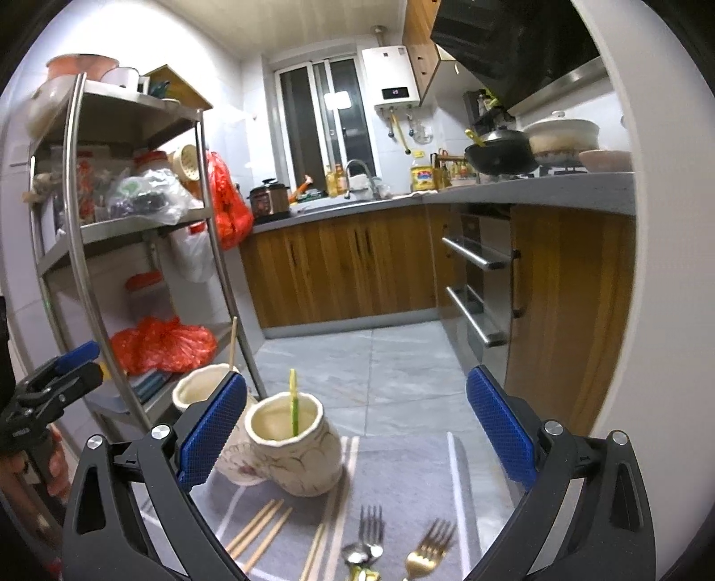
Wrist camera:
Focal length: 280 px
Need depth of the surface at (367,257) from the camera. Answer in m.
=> 1.636
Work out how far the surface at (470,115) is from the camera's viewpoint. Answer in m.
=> 1.499
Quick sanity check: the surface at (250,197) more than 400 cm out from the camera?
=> nope
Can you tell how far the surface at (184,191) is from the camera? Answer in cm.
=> 63.5
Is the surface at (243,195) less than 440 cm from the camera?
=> yep
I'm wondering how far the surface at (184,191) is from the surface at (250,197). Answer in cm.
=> 113.9
